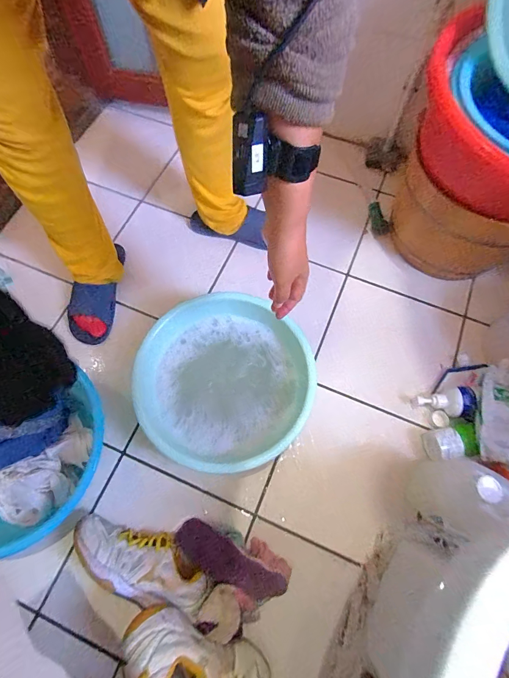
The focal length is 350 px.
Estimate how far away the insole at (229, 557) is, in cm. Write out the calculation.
Opposite edges: (179, 527), (277, 597)
Real size across the line of sight: about 22.2 cm
Apparent size = sqrt((277 - 179)^2 + (597 - 527)^2) = 120 px
Distance = focal length * real size / apparent size = 350 * 22.2 / 120 = 64.8 cm
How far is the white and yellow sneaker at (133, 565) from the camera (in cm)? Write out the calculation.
Opposite edges: (75, 549), (209, 583)
Real size across the line of sight: about 24.9 cm
Apparent size = sqrt((209 - 75)^2 + (583 - 549)^2) = 138 px
Distance = focal length * real size / apparent size = 350 * 24.9 / 138 = 63.2 cm
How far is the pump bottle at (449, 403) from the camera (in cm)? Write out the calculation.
Opposite edges: (413, 398), (477, 405)
Real size across the line of sight: about 13.9 cm
Apparent size = sqrt((477 - 413)^2 + (405 - 398)^2) = 64 px
Distance = focal length * real size / apparent size = 350 * 13.9 / 64 = 76.0 cm
